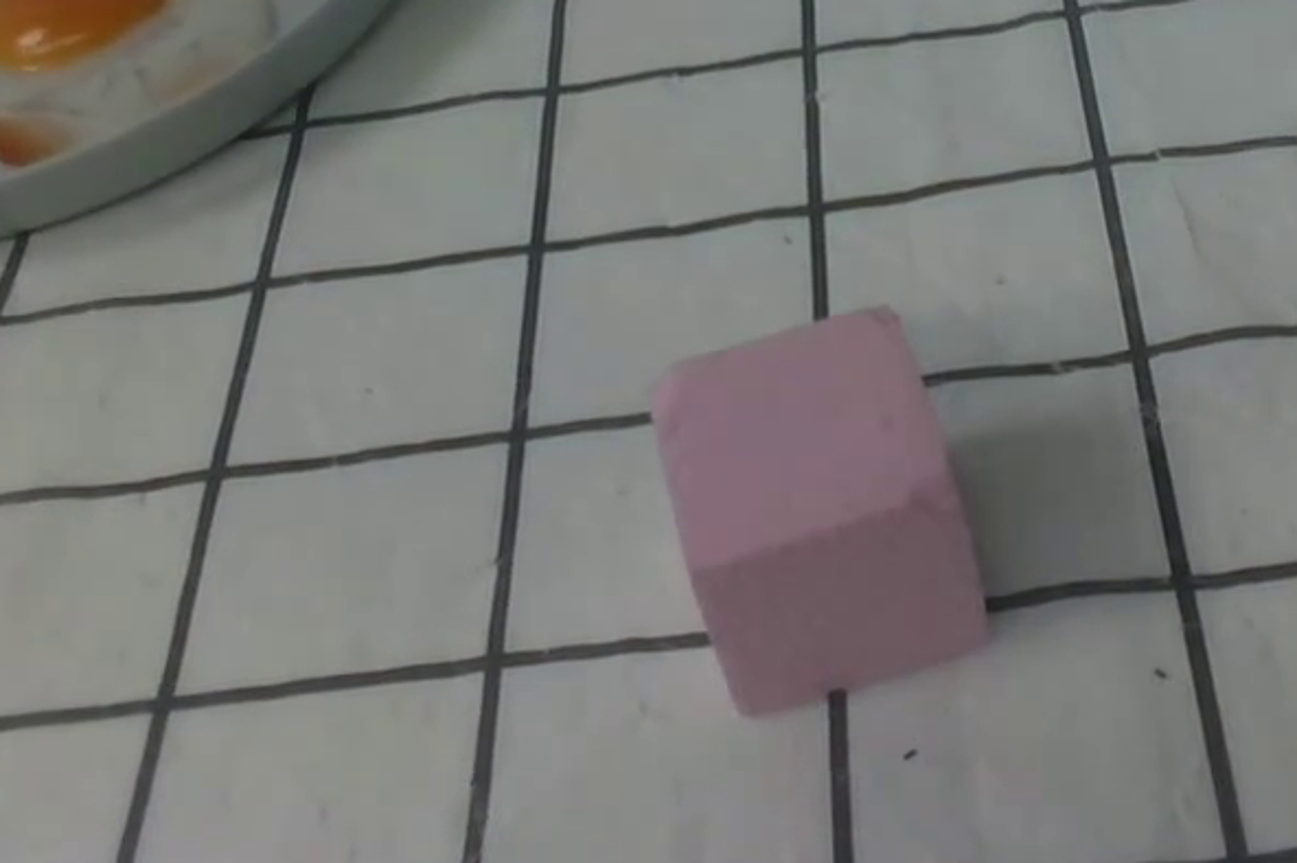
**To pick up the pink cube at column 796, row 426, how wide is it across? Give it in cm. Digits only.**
3.4

